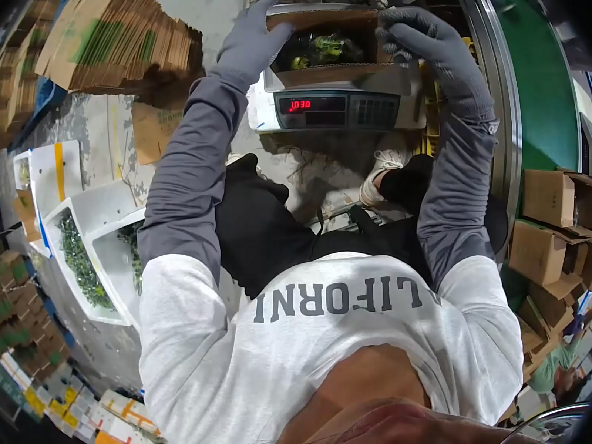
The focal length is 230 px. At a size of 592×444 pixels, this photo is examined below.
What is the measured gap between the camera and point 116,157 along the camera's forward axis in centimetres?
68.2

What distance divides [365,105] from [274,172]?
0.341 metres

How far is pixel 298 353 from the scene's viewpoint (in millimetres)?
172

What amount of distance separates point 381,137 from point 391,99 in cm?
17.0

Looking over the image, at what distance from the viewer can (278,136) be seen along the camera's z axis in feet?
2.117

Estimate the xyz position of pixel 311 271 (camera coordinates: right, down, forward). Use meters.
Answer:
(0.017, 0.055, 0.251)

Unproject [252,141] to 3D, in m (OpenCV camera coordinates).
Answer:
(-0.130, -0.247, 0.658)

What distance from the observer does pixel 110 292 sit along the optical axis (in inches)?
21.35

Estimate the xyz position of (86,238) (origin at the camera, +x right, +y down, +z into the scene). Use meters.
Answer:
(-0.626, 0.045, 0.466)

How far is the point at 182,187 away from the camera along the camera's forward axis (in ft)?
0.744

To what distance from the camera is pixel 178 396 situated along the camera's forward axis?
12.0 centimetres

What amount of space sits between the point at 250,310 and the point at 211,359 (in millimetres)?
70

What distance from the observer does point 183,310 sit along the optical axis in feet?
0.587

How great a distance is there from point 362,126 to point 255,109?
0.278 metres

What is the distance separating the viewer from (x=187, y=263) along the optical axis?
0.213m

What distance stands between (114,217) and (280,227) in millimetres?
640

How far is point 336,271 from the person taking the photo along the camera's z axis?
0.251 meters

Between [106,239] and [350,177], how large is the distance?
2.586 feet
